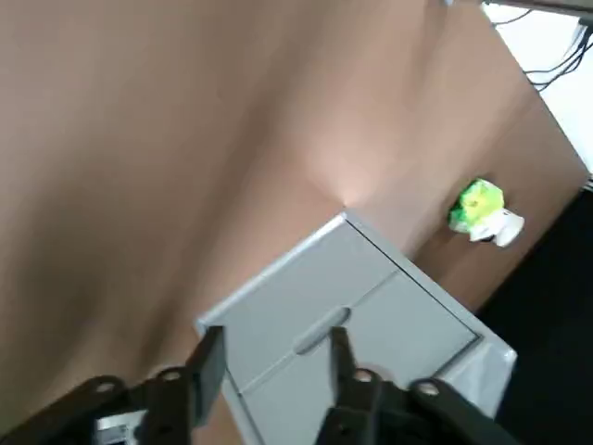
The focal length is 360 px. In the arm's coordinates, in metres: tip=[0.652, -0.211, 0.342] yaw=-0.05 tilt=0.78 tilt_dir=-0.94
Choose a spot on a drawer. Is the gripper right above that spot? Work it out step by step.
Drawer: at (288, 315)
Where the gripper would land: (125, 99)
Gap right in the image ≈ 0.123 m
Gap up in the image ≈ -0.331 m
Image right, in the arm's axes = (cos(yaw), sin(yaw)) = (cos(-0.05), sin(-0.05)) = (0.999, -0.050)
Image up, in the arm's axes = (-sin(yaw), cos(yaw)) = (0.050, 0.999)
Move = gap right * image right + gap up * image up = 0.123 * (0.999, -0.050) + (-0.331) * (0.050, 0.999) = (0.106, -0.337) m
Target = tip + move = (0.652, -0.211) + (0.106, -0.337) = (0.758, -0.548) m
Length of the move = sqrt(0.106^2 + (-0.337)^2) = 0.353 m
Lined up (within 0.02 m)? 0.353 >= 0.02, so no
